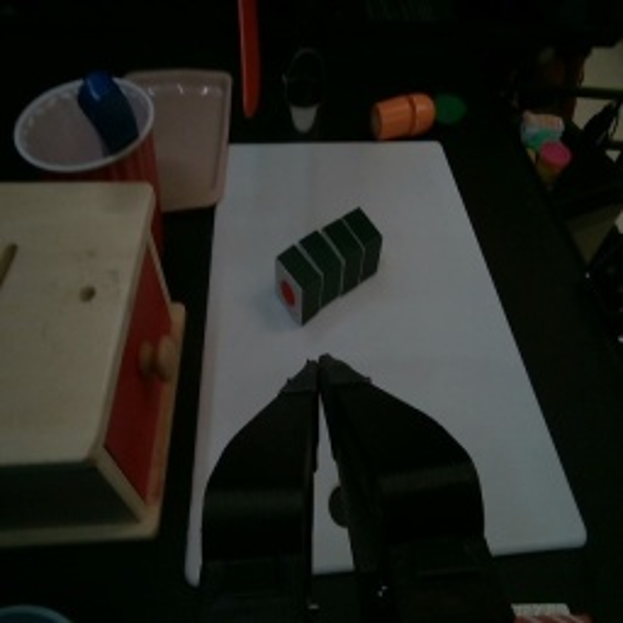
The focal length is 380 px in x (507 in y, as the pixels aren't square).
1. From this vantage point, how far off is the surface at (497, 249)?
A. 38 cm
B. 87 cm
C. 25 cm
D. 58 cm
A
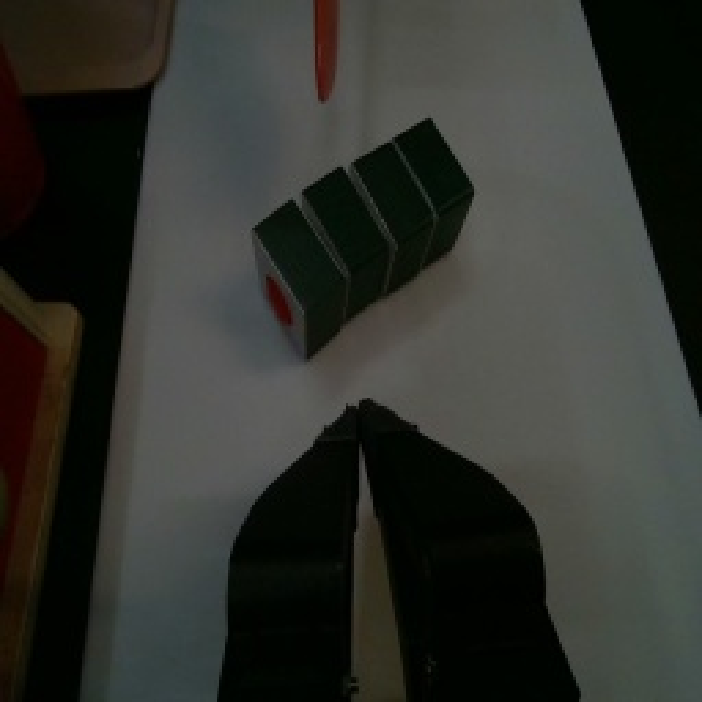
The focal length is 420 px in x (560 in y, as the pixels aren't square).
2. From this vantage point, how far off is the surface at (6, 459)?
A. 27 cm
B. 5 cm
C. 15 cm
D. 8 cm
C
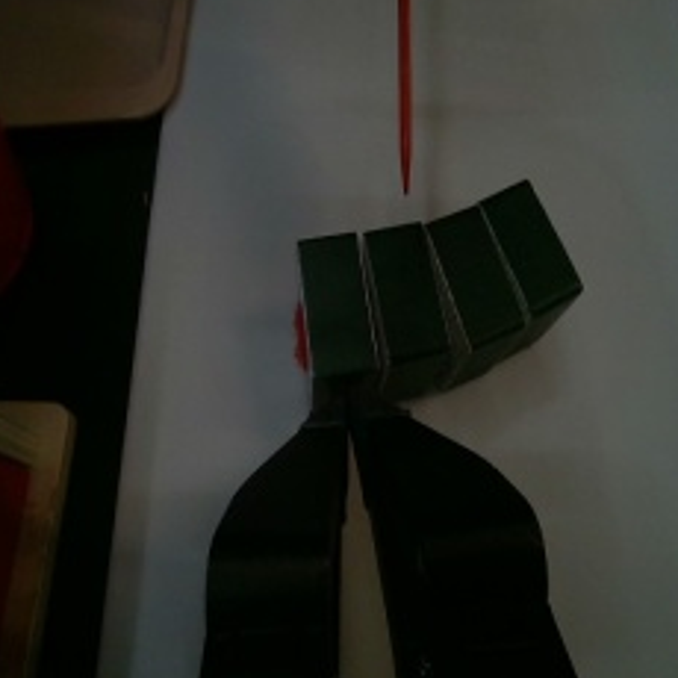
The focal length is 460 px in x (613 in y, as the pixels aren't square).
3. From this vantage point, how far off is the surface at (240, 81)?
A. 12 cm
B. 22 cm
B
